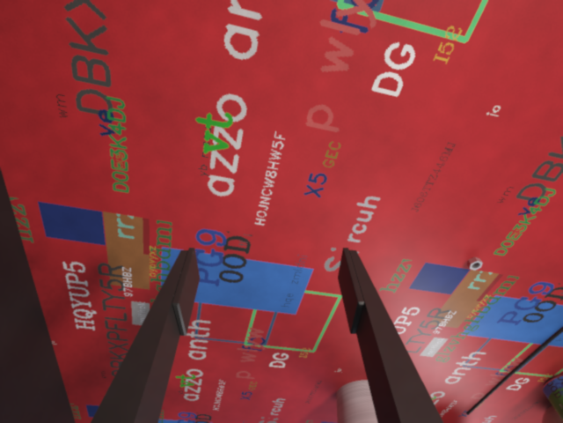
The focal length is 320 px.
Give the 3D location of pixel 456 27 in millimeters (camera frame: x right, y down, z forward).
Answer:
(94, -99, 174)

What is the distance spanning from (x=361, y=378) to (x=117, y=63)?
1.279ft

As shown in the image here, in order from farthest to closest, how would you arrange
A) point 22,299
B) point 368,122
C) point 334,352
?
point 334,352, point 22,299, point 368,122

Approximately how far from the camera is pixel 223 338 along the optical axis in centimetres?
32.7

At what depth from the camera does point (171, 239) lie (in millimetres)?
251

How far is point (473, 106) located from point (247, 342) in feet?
0.93

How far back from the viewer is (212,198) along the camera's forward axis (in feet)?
0.76

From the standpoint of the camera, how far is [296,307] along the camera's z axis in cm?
30.3

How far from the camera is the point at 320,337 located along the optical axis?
0.33 metres

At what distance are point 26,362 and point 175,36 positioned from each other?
302 mm

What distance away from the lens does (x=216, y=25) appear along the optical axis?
0.17 meters

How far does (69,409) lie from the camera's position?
0.40 meters

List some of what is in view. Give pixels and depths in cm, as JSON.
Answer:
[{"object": "nut", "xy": [474, 263], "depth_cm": 27.6}]

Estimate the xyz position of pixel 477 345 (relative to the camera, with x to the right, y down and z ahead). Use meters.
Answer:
(0.211, 0.144, 0.347)

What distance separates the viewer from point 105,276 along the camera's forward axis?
272mm

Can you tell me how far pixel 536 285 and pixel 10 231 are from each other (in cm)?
43.8

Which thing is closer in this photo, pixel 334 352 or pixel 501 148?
pixel 501 148

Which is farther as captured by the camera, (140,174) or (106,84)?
(140,174)
